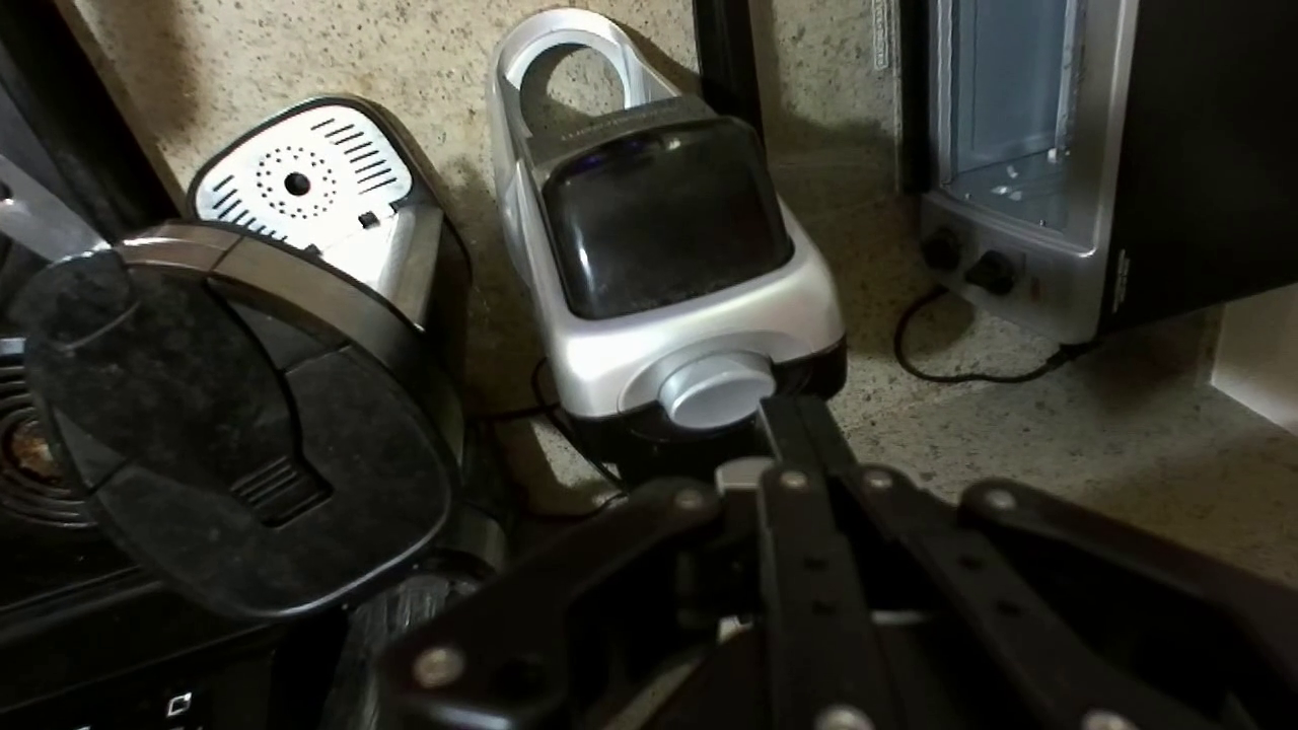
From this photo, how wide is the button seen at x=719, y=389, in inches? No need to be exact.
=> 1 in
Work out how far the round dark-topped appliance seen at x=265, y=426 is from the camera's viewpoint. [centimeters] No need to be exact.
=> 34 cm
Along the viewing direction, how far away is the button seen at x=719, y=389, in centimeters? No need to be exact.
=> 25 cm
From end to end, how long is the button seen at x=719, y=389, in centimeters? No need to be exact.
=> 4 cm
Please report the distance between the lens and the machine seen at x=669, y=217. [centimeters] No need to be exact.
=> 25 cm
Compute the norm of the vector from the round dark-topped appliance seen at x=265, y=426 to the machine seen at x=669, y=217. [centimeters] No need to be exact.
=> 21 cm
